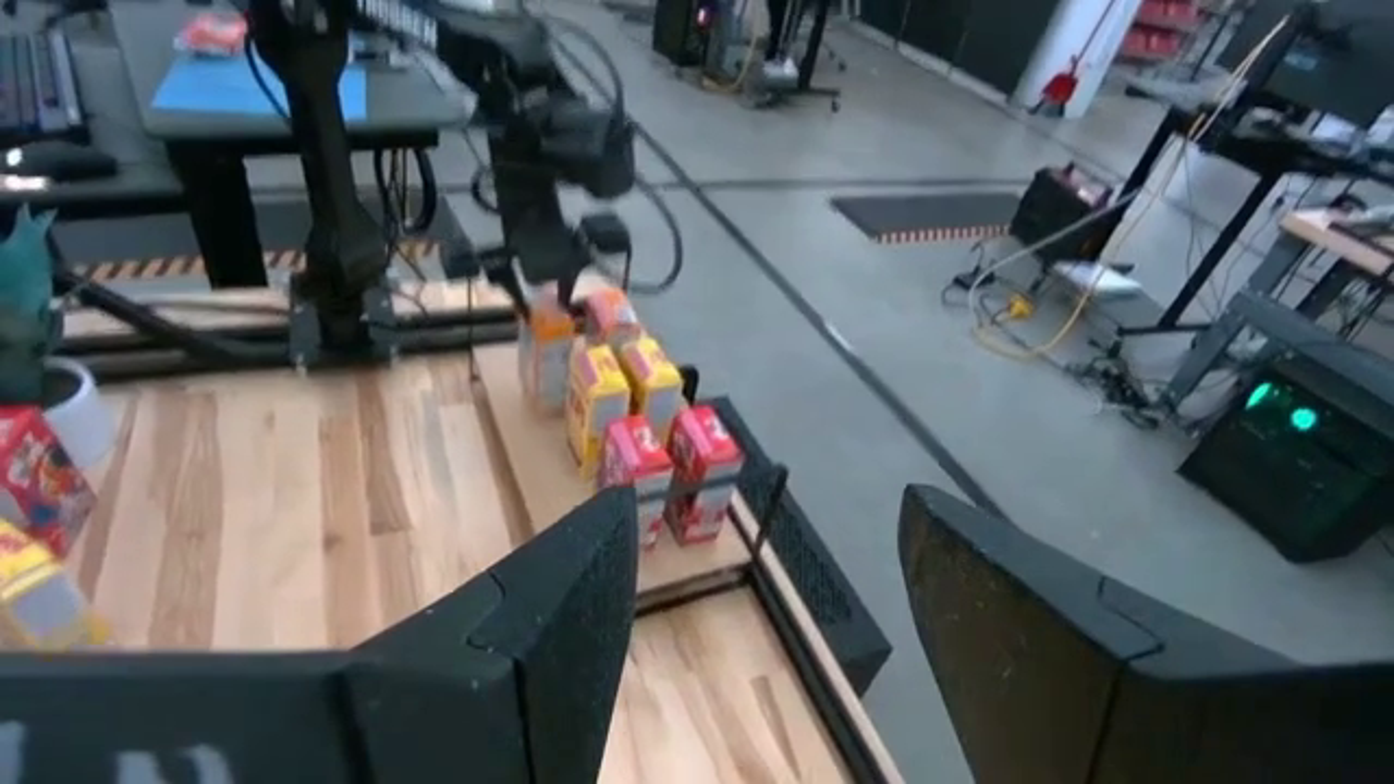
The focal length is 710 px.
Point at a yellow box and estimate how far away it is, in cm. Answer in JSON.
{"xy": [597, 390], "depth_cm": 69.5}
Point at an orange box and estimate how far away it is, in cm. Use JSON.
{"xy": [613, 319], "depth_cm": 79.0}
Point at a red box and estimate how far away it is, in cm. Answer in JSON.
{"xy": [46, 491], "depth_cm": 61.1}
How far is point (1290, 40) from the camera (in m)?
2.344
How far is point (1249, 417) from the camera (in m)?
2.284
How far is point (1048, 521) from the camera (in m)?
2.177
